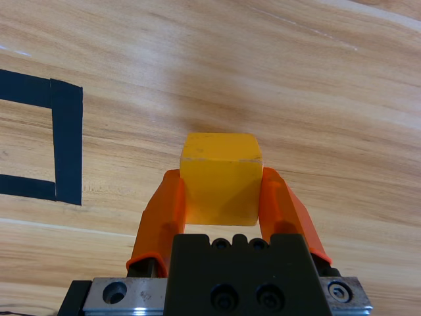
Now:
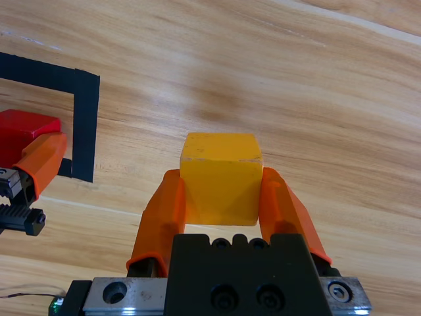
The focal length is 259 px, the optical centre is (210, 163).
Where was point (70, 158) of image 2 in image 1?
[53, 180]
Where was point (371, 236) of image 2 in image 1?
[385, 248]
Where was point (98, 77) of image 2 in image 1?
[80, 88]
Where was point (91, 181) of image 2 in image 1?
[79, 204]
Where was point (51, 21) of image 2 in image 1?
[13, 18]
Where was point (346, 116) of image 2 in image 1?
[372, 128]
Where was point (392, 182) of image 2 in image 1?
[414, 195]
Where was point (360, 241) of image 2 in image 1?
[373, 253]
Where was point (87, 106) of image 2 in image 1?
[69, 123]
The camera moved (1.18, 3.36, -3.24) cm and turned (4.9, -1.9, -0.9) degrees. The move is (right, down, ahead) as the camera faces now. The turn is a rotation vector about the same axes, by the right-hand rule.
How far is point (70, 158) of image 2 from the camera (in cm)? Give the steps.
Same point in image 1: (53, 180)
Lens distortion: small
With the camera's turn undone = (53, 180) rotated by (-4.9, 1.9, 0.9) degrees = (63, 199)
Shift in y = 199 − 158 = 41 px
Pixels from centre = 199 − 163 = 36 px
Depth = (focal length × move down − pixels from centre × move ahead) / shift = (259 × 3.36 − 36 × (-3.24)) / 41 = (870.24 − (-116.64)) / 41 = 986.88 / 41 = 24.1 cm
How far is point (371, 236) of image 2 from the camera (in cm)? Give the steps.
Same point in image 1: (385, 248)
Lens distortion: small
With the camera's turn undone = (385, 248) rotated by (-4.9, 1.9, 0.9) degrees = (402, 279)
Shift in y = 279 − 236 = 43 px
Pixels from centre = 279 − 163 = 116 px
Depth = (focal length × move down − pixels from centre × move ahead) / shift = (259 × 3.36 − 116 × (-3.24)) / 43 = (870.24 − (-375.84)) / 43 = 1246.08 / 43 = 29.0 cm
